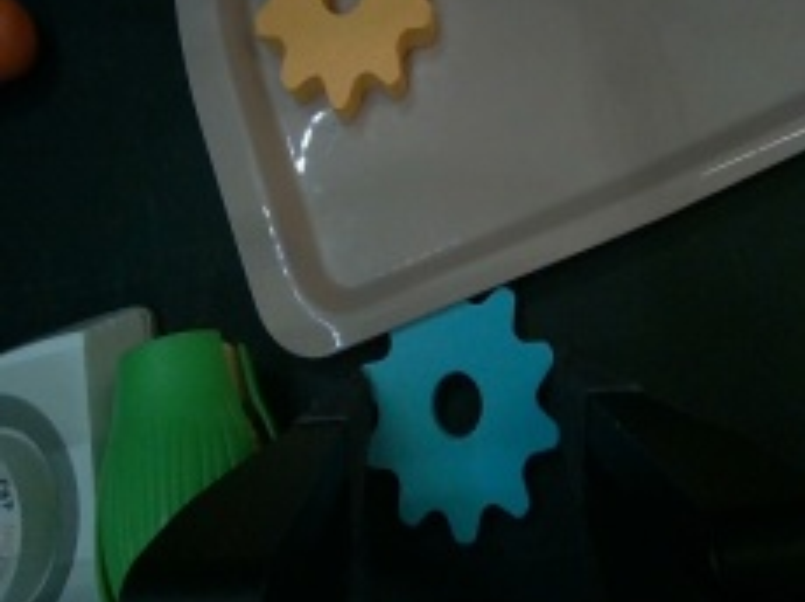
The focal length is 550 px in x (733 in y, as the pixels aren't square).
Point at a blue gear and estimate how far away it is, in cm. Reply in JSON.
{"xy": [456, 477], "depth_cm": 14.2}
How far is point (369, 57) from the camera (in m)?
0.146
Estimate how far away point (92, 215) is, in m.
0.158
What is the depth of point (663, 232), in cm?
14.6
